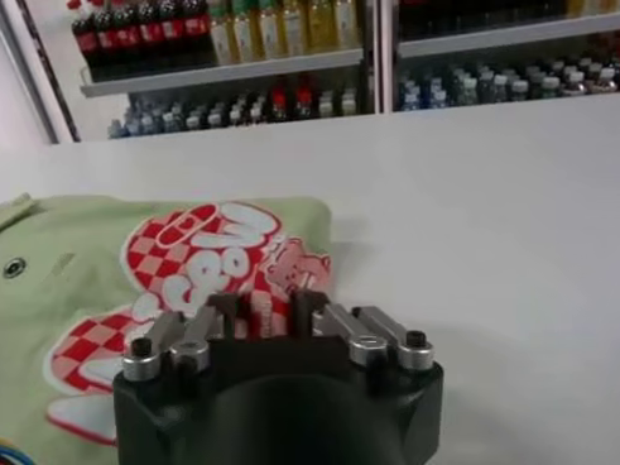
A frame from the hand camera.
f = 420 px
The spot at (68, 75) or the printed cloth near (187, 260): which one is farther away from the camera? The spot at (68, 75).
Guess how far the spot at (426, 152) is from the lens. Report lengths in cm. 39 cm.
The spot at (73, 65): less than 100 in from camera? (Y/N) Y.
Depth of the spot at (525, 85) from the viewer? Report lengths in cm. 121 cm.
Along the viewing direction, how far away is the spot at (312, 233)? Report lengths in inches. 10 in.
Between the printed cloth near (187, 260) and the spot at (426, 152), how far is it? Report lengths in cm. 25 cm.
